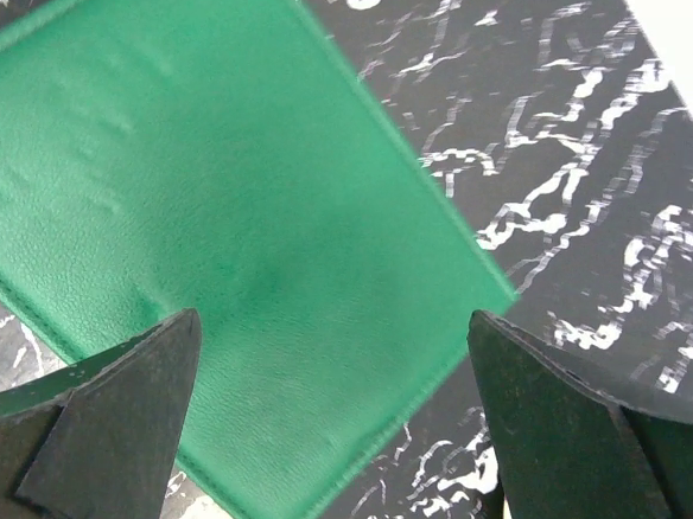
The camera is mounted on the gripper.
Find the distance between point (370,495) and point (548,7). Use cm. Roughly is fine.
Approx. 38 centimetres.

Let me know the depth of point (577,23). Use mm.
Approx. 369 millimetres.

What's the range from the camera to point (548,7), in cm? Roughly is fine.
Approx. 36 centimetres.

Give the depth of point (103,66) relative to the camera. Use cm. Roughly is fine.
Approx. 17 centimetres.

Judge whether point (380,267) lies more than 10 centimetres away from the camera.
Yes.

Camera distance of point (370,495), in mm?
Approx. 310 millimetres.

